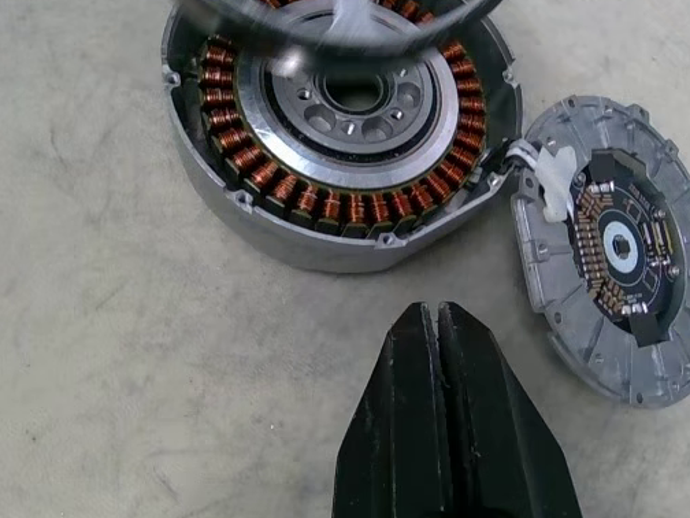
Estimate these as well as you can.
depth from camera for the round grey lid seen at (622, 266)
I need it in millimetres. Somewhere near 118 mm.
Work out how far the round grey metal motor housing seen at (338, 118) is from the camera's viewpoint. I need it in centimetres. 10.9 cm.
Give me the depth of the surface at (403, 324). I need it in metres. That's 0.090 m.
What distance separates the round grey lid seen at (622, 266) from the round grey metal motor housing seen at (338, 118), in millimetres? Looks like 71 mm.
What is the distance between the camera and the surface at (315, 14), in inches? The depth is 4.6 in.
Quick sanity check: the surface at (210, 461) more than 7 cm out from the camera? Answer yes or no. Yes.
